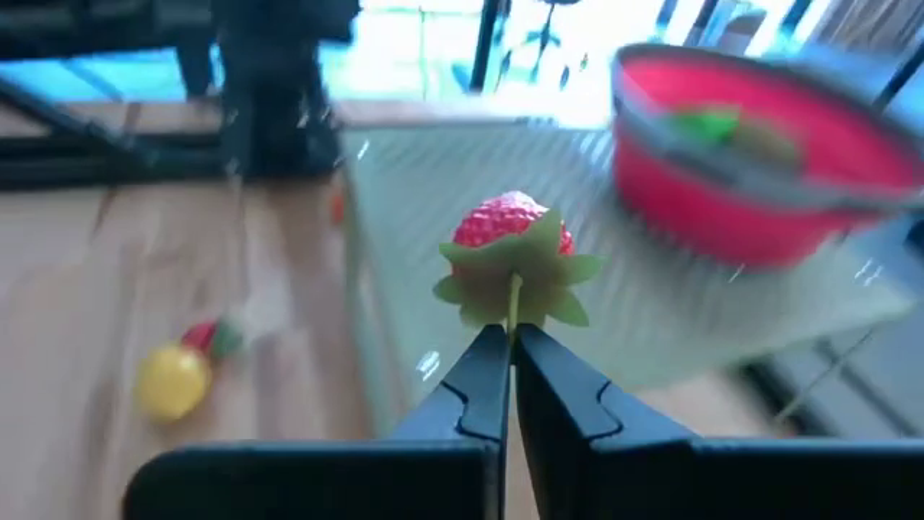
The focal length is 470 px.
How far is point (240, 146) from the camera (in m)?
0.500
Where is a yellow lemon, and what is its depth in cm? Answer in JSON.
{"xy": [175, 374], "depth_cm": 30.5}
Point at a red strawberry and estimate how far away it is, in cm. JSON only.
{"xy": [506, 215], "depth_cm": 11.3}
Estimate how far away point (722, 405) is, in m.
0.396
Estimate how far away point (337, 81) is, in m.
2.515
